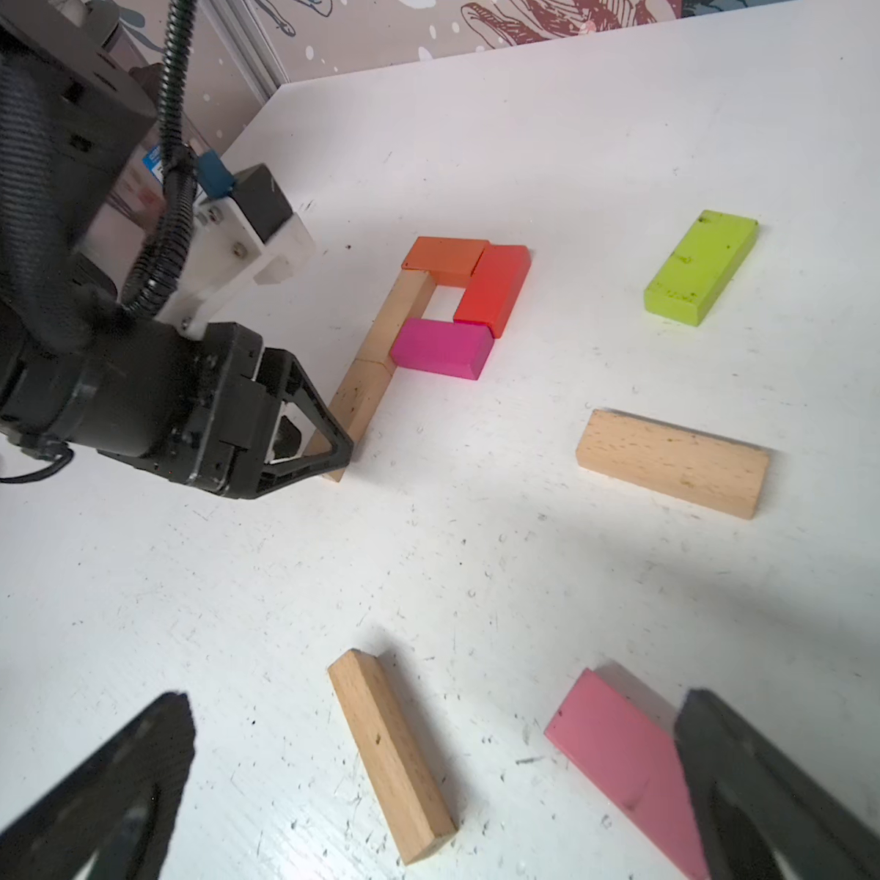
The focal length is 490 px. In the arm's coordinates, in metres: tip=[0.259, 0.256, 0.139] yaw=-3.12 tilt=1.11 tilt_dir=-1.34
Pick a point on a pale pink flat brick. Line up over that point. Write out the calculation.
Pale pink flat brick: pixel (612, 747)
Going straight down, the gripper lands at: (563, 762)
Gap right in the picture: about 0.021 m
Gap up in the picture: about 0.004 m
Picture right, in the arm's axes = (cos(yaw), sin(yaw)) = (cos(-3.12), sin(-3.12)) = (-1.000, -0.022)
Picture up, in the arm's axes = (-sin(yaw), cos(yaw)) = (0.022, -1.000)
Move = gap right * picture right + gap up * picture up = 0.021 * (-1.000, -0.022) + 0.004 * (0.022, -1.000) = (-0.021, -0.004) m
Target = tip + move = (0.259, 0.256) + (-0.021, -0.004) = (0.238, 0.252) m
Length of the move = sqrt((-0.021)^2 + (-0.004)^2) = 0.021 m
Lined up to begin with (within 0.02 m)? 0.021 >= 0.02, so no
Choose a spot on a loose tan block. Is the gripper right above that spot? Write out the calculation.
Loose tan block: pixel (389, 754)
Going straight down, the gripper lands at: (563, 762)
Gap right in the picture: about -0.062 m
Gap up in the picture: about 0.002 m
Picture right, in the arm's axes = (cos(yaw), sin(yaw)) = (cos(-3.12), sin(-3.12)) = (-1.000, -0.022)
Picture up, in the arm's axes = (-sin(yaw), cos(yaw)) = (0.022, -1.000)
Move = gap right * picture right + gap up * picture up = -0.062 * (-1.000, -0.022) + 0.002 * (0.022, -1.000) = (0.062, -0.001) m
Target = tip + move = (0.259, 0.256) + (0.062, -0.001) = (0.321, 0.255) m
Length of the move = sqrt(0.062^2 + (-0.001)^2) = 0.062 m
Lined up (within 0.02 m)? 0.062 >= 0.02, so no
